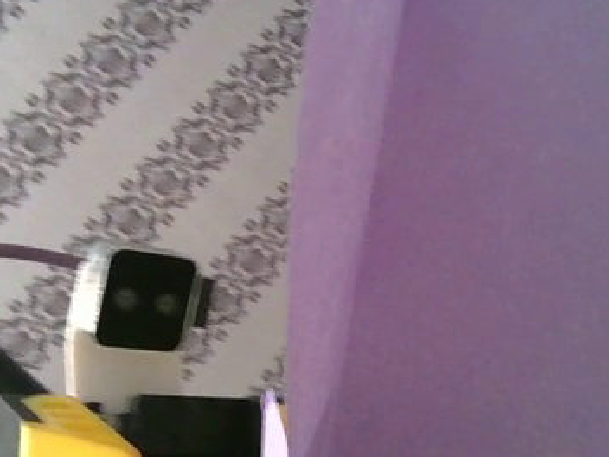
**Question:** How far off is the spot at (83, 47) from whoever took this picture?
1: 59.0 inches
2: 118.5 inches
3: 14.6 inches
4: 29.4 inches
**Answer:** 4

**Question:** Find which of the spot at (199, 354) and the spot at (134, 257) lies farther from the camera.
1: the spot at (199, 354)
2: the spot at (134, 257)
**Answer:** 1

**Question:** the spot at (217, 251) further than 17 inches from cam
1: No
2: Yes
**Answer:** 2

